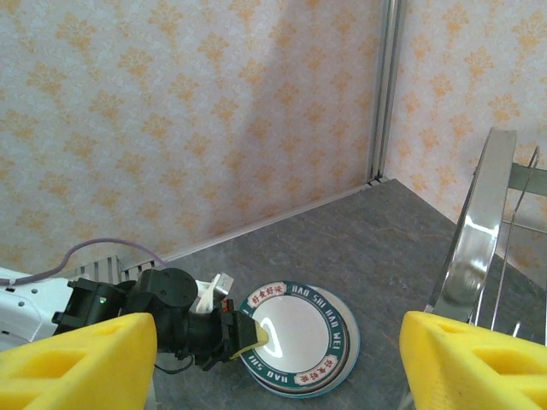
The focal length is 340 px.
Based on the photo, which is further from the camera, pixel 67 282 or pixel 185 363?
pixel 185 363

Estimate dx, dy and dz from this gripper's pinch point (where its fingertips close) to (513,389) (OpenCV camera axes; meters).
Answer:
(0.039, -0.004, -0.038)

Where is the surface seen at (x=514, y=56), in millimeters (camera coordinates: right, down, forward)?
(387, -236, 538)

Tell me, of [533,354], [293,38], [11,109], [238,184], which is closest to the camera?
[533,354]

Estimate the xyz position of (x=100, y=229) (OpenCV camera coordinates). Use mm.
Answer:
(-388, 60, 729)

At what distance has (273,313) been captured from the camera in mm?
568

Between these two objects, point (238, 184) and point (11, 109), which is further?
point (238, 184)

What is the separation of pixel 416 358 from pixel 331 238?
0.687 m

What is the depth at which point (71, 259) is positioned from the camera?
0.745 m

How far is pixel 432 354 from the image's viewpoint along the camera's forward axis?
7.6cm

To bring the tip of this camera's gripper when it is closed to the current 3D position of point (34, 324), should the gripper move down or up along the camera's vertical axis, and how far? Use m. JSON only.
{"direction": "down", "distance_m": 0.098}

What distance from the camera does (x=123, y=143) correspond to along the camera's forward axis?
2.126ft

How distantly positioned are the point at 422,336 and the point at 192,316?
421mm

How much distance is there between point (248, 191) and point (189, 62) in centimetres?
33.5

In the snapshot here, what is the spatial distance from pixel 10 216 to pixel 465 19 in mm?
922

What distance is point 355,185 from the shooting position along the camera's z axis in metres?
0.985

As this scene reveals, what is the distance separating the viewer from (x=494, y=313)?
1.897 feet

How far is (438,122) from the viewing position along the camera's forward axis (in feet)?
2.373

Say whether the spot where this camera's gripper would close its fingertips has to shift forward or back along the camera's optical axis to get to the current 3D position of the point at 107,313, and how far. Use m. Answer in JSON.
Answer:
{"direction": "forward", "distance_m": 0.304}

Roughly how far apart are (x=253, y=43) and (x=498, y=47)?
1.411ft

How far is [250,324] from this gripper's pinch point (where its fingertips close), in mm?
441

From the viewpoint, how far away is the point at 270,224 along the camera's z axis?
0.816m

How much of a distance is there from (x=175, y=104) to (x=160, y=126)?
5.4 centimetres

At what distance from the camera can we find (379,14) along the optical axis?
718 millimetres

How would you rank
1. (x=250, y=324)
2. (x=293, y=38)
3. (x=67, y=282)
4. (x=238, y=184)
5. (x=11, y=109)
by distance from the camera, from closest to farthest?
(x=67, y=282)
(x=250, y=324)
(x=11, y=109)
(x=293, y=38)
(x=238, y=184)

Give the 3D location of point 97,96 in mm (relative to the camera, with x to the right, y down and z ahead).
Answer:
(-316, -186, 585)

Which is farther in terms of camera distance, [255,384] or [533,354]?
[255,384]
